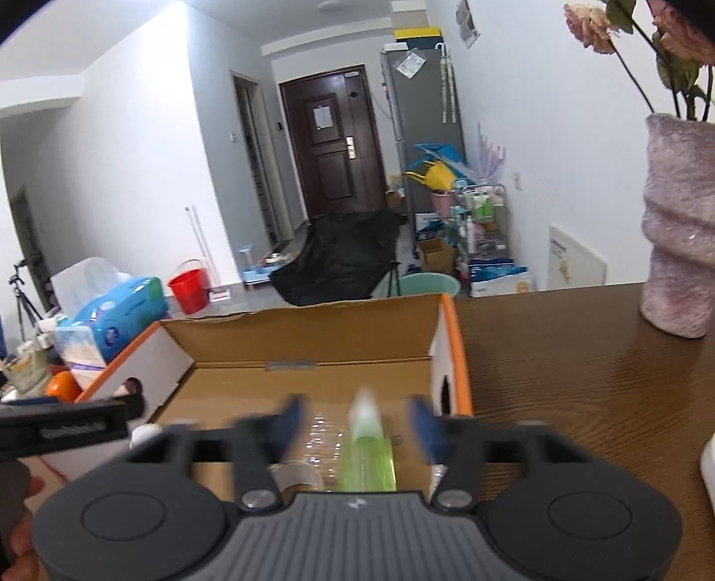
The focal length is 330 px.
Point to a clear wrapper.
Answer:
[321, 437]

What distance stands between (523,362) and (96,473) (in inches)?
12.51

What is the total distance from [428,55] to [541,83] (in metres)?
1.70

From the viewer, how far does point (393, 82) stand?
217.3 cm

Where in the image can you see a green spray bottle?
(367,452)

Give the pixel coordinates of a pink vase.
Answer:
(678,223)

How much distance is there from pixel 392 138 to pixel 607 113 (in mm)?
3811

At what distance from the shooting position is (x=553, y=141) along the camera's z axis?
0.94 meters

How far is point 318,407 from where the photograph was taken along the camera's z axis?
287mm

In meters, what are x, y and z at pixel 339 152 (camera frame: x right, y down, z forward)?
(-0.267, -2.285, 4.056)

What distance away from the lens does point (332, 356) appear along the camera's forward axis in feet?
1.09

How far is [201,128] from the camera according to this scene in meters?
2.06

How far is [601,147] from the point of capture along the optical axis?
65.8 centimetres

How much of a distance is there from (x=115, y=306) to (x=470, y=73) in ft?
7.68

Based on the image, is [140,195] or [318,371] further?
[140,195]

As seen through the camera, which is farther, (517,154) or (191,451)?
(517,154)

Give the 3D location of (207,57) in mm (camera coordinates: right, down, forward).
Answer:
(-1329, -2320, 1983)

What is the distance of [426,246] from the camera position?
2184 millimetres

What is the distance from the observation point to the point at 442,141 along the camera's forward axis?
2.40 m

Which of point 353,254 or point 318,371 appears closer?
point 318,371
